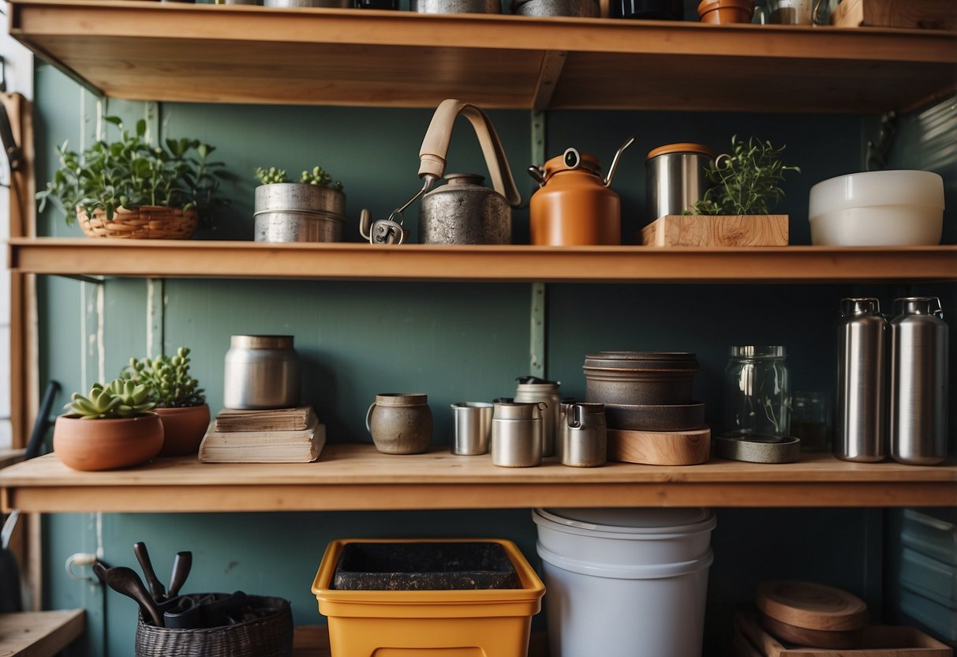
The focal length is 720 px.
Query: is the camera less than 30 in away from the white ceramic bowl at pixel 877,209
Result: No.
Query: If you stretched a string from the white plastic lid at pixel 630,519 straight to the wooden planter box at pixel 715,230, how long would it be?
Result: My estimate is 18.9 in.
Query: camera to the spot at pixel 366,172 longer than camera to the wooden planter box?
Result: Yes.
